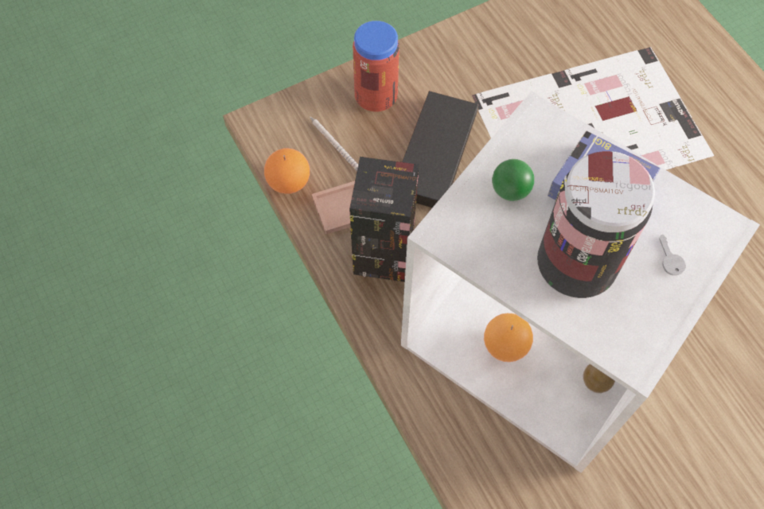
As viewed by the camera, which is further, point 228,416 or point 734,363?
point 228,416

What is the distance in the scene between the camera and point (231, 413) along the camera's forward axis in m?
2.09

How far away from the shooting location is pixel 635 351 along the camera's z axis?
2.796ft

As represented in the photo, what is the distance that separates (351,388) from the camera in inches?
83.44

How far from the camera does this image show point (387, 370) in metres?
1.16

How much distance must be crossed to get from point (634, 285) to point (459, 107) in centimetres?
51.5

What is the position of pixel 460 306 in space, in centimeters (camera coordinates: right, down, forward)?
(10.4, 6.9, 119.2)

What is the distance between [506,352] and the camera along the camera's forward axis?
1.12 m

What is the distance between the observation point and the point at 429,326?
117.9cm

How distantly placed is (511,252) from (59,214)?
1.72 m

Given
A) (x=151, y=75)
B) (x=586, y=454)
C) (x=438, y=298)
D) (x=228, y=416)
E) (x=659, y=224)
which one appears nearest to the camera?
(x=659, y=224)

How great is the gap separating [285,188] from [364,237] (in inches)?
7.11

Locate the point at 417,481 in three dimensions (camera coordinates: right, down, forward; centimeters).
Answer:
(7.9, 51.0, 202.3)

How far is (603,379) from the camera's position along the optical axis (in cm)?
110.8

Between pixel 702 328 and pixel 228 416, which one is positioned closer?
pixel 702 328

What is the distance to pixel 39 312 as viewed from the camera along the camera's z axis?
2203 millimetres

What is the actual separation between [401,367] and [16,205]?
154.8cm

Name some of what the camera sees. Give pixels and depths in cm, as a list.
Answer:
- box (439, 144): 128.7 cm
